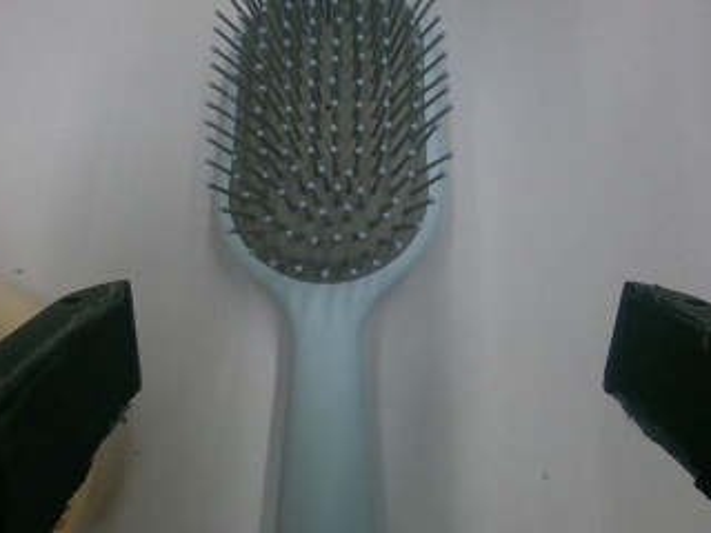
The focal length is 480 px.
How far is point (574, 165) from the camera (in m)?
0.165
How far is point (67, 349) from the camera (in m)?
0.067
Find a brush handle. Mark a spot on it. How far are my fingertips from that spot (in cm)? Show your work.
Where the fingertips would meet: at (369, 298), depth ≈ 11.4 cm
Brush handle: at (323, 505), depth ≈ 12.5 cm
Forward = object depth − fingertip depth = 12.5 − 11.4 = 1.1 cm
Right of the fingertips ≈ -1.1 cm
Down from the fingertips ≈ 5.5 cm
Distance = √(forward² + right² + down²) = √(1.1² + (-1.1)² + 5.5²) = 5.7 cm
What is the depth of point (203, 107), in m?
0.180
